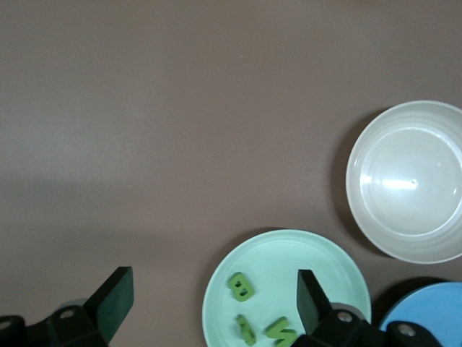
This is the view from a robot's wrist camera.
**Question:** Should the gripper translate right or left in the image frame to decrease separation from the green plate located at (270, 258)?
A) right B) left
**Answer:** A

**Question:** In the camera image, which side of the small green letter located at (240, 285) is the gripper on: left or right?
A) right B) left
**Answer:** B

**Question:** Looking at the photo, should the gripper move up or down to increase its distance from the small green letter?
A) up B) down
**Answer:** A

**Question:** Moving forward 0.3 m, would the gripper's fingertips stop short of the small green letter?
A) Yes B) No
**Answer:** B

